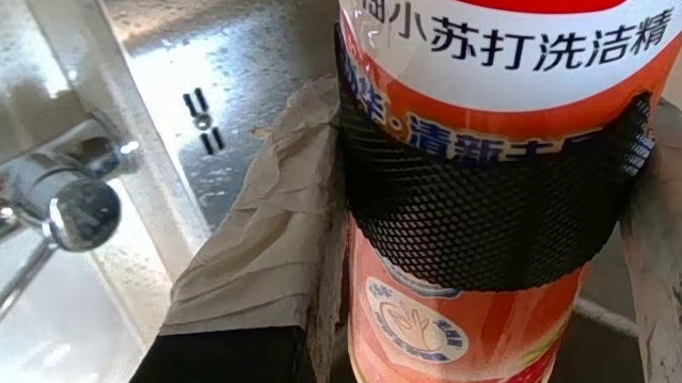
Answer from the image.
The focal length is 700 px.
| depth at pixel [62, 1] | 16.9 in |
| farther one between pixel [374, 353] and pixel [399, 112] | pixel [374, 353] |
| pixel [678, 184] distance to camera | 4.1 in |
